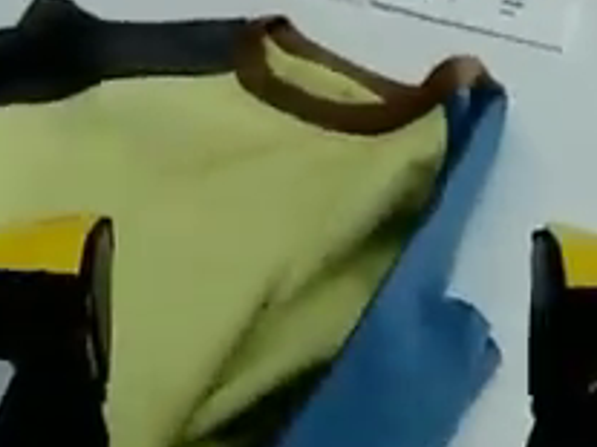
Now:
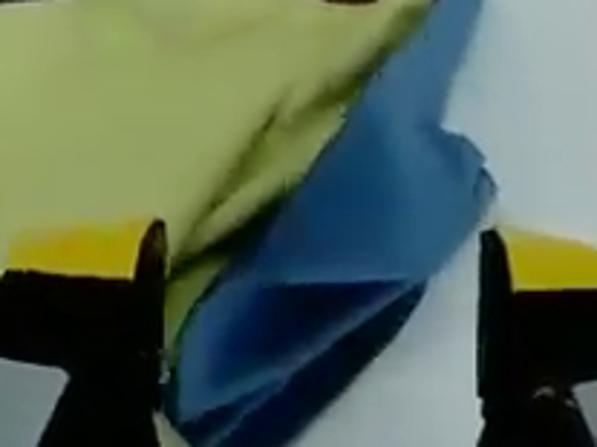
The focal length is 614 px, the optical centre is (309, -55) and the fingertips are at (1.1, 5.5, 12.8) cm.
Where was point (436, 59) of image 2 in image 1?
[448, 215]
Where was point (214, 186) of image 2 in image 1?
[211, 365]
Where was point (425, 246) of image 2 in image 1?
[423, 437]
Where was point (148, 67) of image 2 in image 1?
[142, 202]
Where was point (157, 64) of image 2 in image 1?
[152, 193]
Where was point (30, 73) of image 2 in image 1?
[17, 187]
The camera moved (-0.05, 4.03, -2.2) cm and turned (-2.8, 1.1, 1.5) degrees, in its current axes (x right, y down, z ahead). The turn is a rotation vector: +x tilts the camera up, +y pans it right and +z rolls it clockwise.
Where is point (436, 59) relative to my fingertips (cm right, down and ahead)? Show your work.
Match in image 1: (448, 215)
Lens distortion: too large to triangulate
Depth by eye: about 21.3 cm
Right of the camera: about 4.5 cm
Down from the camera: about 4.1 cm
Offset = (right, down, depth) - fingertips = (4.5, 4.1, 21.3) - (1.1, 5.5, 12.8) = (3.4, -1.4, 8.5) cm
If I closed now, would that point be between the fingertips? no
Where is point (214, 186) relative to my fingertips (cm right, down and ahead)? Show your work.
Match in image 1: (211, 365)
Lens distortion: too large to triangulate
Depth by eye: about 17.8 cm
Right of the camera: about -2.9 cm
Down from the camera: about 7.5 cm
Offset = (right, down, depth) - fingertips = (-2.9, 7.5, 17.8) - (1.1, 5.5, 12.8) = (-4.0, 2.0, 5.0) cm
If I closed now, would that point be between the fingertips? no
